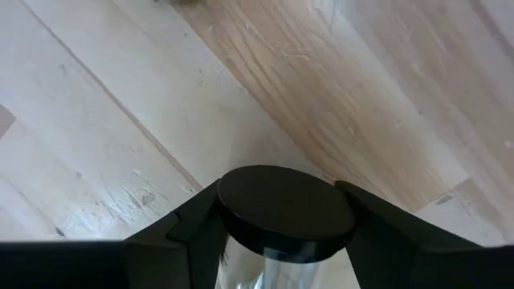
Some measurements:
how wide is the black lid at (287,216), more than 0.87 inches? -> yep
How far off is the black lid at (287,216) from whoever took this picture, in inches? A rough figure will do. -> 3 inches
